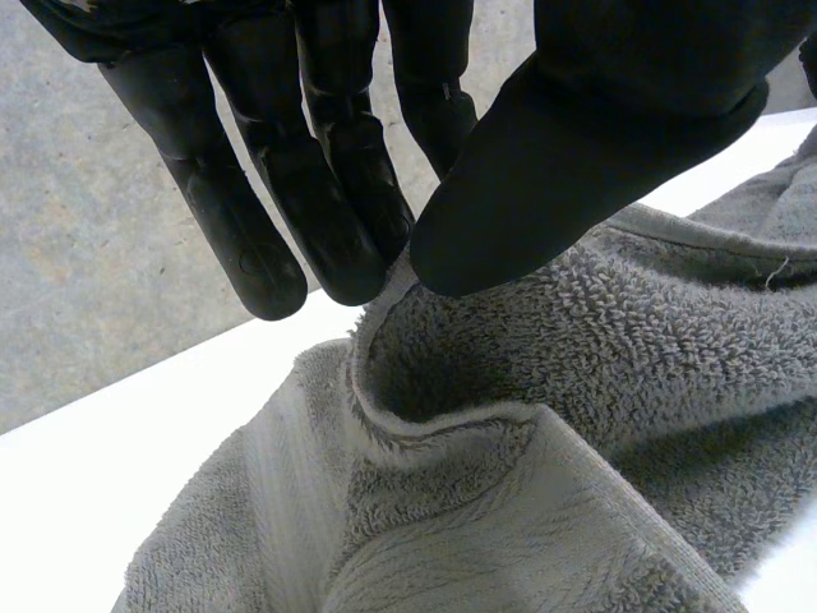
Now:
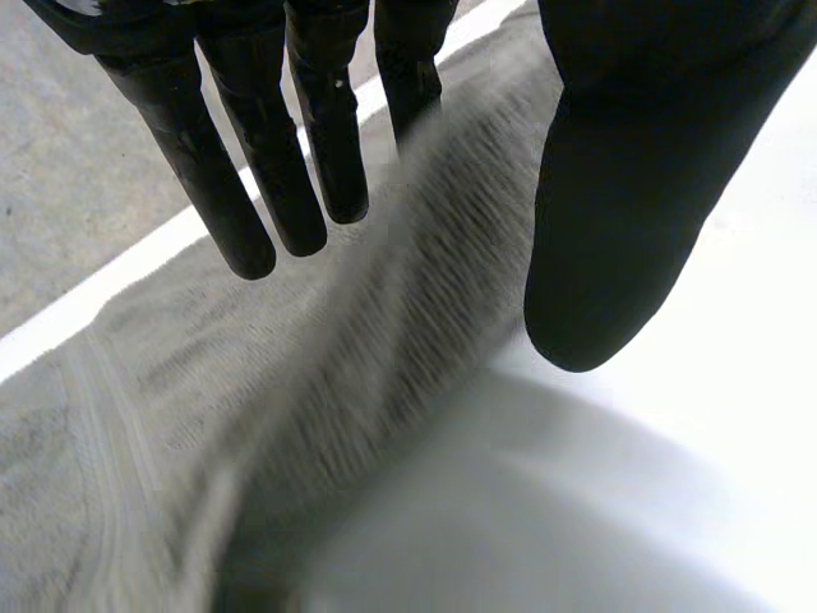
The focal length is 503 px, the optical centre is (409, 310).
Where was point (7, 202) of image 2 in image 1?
[163, 262]
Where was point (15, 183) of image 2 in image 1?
[175, 248]
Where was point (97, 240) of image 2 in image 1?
[224, 308]
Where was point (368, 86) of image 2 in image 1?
hidden
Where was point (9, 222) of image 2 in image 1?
[159, 280]
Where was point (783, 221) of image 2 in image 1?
out of view
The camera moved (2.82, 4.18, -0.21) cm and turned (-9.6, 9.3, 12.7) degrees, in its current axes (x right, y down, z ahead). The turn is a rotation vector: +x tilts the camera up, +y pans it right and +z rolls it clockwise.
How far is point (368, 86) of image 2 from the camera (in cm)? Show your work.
Match in image 1: hidden, so can't triangulate
Depth ≈ 71.9 cm
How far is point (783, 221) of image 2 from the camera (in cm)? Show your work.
Match in image 1: out of view, so can't triangulate
Depth ≈ 29.0 cm
